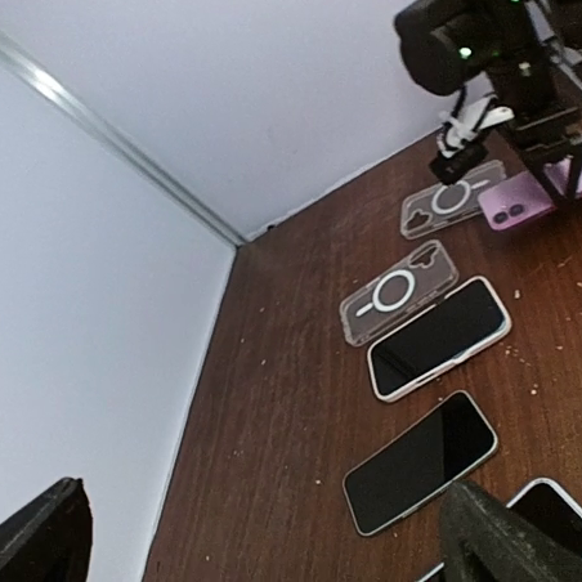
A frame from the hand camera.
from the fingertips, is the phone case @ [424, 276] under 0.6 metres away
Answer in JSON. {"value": true}
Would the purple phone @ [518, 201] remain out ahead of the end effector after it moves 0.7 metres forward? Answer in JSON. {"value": false}
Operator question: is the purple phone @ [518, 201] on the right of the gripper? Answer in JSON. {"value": true}
